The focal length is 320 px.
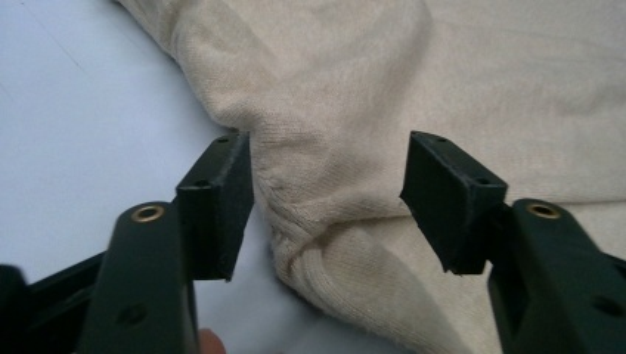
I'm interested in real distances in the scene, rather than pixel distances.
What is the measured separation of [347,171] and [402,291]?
4.2 cm

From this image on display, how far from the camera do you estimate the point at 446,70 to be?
0.648 feet

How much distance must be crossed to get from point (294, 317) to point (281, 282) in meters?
0.013

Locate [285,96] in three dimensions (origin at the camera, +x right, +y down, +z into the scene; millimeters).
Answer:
(-10, -30, 118)

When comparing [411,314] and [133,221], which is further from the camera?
[411,314]

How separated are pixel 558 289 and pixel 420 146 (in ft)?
0.152

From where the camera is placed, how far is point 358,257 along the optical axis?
0.330 ft

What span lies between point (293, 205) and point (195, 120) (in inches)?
3.02

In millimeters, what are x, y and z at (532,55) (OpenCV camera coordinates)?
(159, -89, 230)

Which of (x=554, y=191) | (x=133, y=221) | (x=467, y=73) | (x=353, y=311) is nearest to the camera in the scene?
(x=133, y=221)

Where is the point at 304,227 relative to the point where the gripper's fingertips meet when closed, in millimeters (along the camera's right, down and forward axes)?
(-7, 20, -10)

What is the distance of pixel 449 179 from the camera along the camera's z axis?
2.83 inches

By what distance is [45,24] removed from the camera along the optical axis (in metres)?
0.168

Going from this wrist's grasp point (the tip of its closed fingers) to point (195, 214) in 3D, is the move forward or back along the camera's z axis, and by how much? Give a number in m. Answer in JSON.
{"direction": "back", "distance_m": 0.044}

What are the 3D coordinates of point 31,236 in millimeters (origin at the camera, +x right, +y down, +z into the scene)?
(-94, 20, 106)

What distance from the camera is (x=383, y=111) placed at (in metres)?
0.157

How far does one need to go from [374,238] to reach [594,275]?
0.066 metres

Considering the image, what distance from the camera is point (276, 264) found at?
0.359 ft

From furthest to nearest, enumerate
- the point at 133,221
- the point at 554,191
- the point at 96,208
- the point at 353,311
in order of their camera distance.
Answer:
the point at 554,191
the point at 96,208
the point at 353,311
the point at 133,221

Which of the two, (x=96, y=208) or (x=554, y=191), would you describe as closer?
(x=96, y=208)

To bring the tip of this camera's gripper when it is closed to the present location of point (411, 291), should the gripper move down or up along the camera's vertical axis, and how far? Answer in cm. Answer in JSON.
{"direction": "down", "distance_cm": 4.1}

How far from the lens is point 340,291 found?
3.70 inches

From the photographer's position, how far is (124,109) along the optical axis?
144 mm

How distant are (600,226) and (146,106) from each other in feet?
0.710

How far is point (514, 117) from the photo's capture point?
0.184 meters

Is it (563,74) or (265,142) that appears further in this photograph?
(563,74)

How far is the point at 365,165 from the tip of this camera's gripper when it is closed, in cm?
1.9
